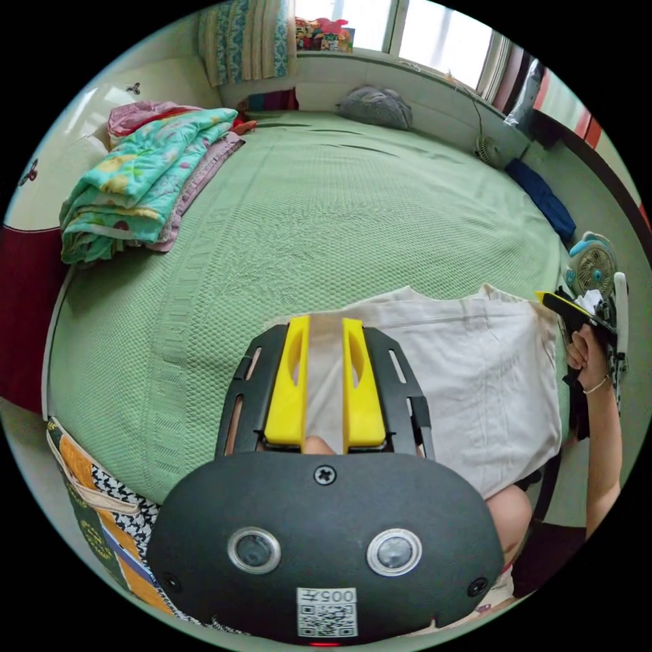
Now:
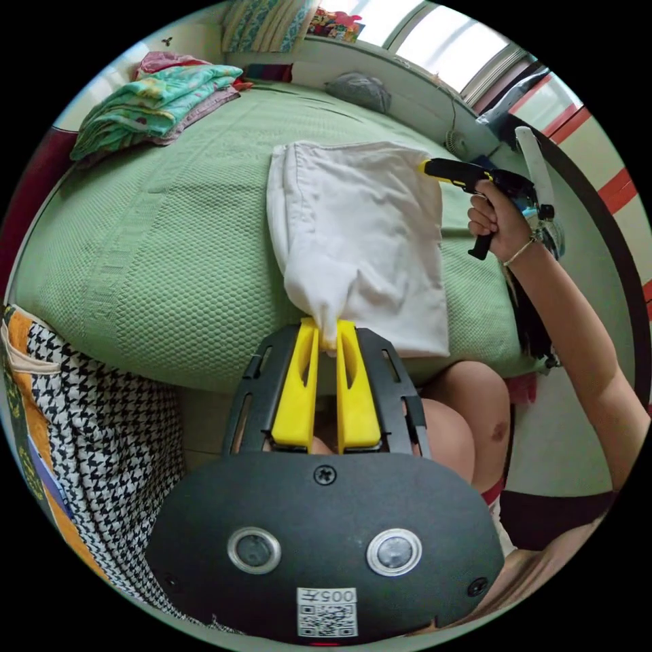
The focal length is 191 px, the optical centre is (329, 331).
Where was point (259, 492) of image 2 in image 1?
on the gripper
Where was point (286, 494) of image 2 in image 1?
on the gripper
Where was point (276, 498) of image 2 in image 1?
on the gripper
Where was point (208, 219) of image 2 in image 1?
hidden
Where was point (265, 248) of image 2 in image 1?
hidden
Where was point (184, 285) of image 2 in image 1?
hidden
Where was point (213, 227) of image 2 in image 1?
hidden
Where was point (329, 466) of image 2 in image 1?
on the gripper
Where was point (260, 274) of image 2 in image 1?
hidden
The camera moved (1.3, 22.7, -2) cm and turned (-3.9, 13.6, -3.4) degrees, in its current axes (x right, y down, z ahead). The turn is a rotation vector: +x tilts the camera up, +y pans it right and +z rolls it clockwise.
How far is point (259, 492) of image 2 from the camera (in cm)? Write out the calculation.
Same point in image 1: it moves with the camera, so can't triangulate
Estimated depth ~ 4.2 cm
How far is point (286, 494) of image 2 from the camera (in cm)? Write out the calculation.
Same point in image 1: it moves with the camera, so can't triangulate
Estimated depth ~ 4.2 cm
